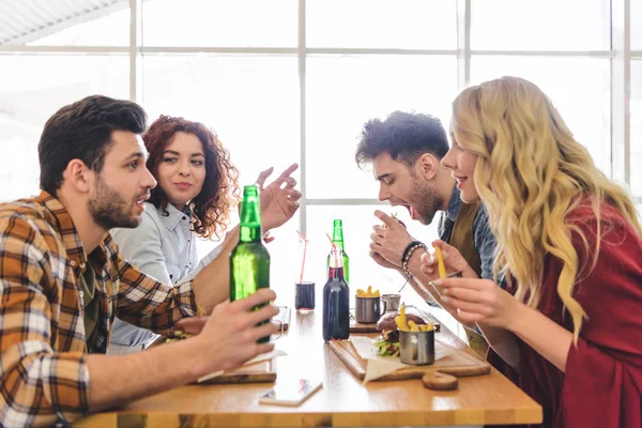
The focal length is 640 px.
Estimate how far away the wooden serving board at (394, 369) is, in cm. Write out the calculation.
Endpoints: (341, 360), (485, 361)
True size: about 29.7 cm
Apparent size = sqrt((485 - 341)^2 + (361 - 360)^2) = 144 px
Depth = focal length * true size / apparent size = 640 * 29.7 / 144 = 132.0 cm
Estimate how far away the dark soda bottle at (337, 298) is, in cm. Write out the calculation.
Endpoints: (332, 242), (331, 340)
True size: about 25.5 cm
Apparent size = sqrt((332 - 331)^2 + (340 - 242)^2) = 98 px
Depth = focal length * true size / apparent size = 640 * 25.5 / 98 = 166.5 cm
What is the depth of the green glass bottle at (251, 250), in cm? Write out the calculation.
Endpoints: (248, 184), (248, 295)
True size: about 22.1 cm
Apparent size = 295 - 184 = 111 px
Depth = focal length * true size / apparent size = 640 * 22.1 / 111 = 127.4 cm
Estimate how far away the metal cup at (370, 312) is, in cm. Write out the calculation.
Endpoints: (354, 311), (383, 311)
True size: about 8.5 cm
Apparent size = 383 - 354 = 29 px
Depth = focal length * true size / apparent size = 640 * 8.5 / 29 = 187.6 cm
